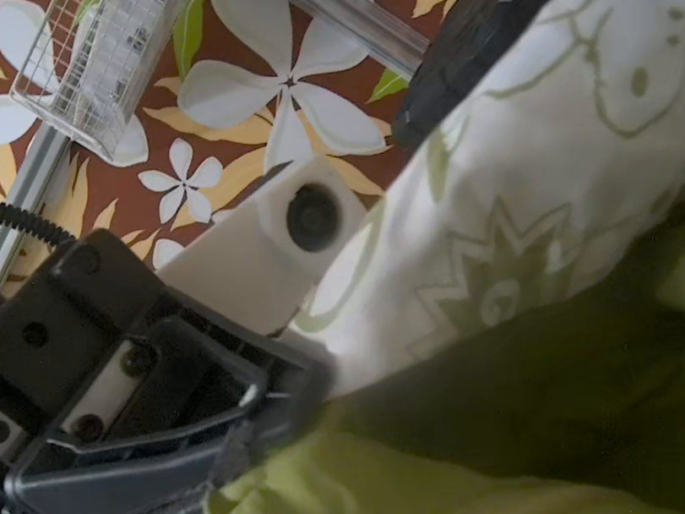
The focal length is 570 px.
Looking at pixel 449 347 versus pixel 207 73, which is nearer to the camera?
pixel 449 347

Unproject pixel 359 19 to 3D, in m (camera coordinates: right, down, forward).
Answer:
(0.016, -0.259, 0.736)

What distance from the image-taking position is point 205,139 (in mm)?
724

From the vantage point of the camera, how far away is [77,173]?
2.271ft

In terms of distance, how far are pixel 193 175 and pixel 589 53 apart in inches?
25.95

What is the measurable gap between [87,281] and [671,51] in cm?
13.9

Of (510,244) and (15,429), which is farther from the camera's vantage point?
(15,429)

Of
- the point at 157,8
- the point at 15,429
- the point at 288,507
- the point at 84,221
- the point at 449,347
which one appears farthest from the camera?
the point at 84,221

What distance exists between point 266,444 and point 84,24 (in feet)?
2.37

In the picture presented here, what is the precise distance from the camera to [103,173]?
0.70 metres

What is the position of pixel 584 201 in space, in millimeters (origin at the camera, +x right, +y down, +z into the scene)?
(44, -8, 110)

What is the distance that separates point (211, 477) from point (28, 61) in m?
0.72

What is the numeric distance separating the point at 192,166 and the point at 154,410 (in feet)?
2.01

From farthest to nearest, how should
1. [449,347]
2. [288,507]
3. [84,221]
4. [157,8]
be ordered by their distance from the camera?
[84,221], [157,8], [449,347], [288,507]

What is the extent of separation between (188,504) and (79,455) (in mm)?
29

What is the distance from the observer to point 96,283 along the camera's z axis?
15.4 centimetres

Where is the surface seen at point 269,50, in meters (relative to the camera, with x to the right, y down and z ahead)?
(-0.095, -0.232, 0.743)

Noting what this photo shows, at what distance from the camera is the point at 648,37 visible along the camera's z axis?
4.14 inches

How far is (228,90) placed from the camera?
731 millimetres

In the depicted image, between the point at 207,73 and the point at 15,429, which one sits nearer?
the point at 15,429

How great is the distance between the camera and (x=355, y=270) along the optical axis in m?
0.11

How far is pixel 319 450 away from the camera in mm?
98

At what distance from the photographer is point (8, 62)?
68.5 centimetres
